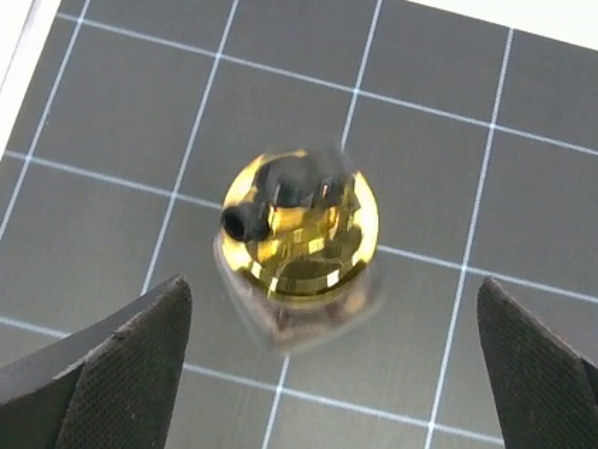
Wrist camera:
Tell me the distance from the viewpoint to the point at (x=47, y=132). Close to 40.2 cm.
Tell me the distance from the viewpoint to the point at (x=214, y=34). Close to 41.4 cm.
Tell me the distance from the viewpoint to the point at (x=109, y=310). Close to 37.8 cm.
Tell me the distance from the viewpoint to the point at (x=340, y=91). Close to 40.5 cm.
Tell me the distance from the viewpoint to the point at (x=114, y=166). Close to 39.7 cm.
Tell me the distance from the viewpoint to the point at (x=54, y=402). Close to 8.3 cm.
